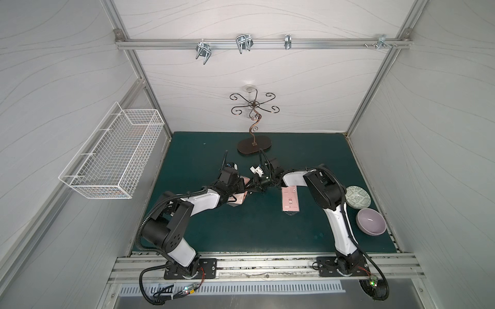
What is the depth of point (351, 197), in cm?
94.4
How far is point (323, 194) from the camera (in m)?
0.59
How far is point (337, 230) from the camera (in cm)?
63.1
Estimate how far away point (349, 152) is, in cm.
115.5
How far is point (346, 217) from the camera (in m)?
0.62
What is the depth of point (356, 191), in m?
0.94
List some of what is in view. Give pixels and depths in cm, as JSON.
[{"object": "brown metal hook stand", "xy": [258, 144], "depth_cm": 116.8}, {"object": "lilac bowl", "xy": [366, 220], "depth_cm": 85.7}]
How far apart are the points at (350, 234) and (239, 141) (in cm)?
76.8
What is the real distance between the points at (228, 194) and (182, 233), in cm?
26.5
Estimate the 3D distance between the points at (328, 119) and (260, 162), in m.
0.54
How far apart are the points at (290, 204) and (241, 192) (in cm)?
25.7
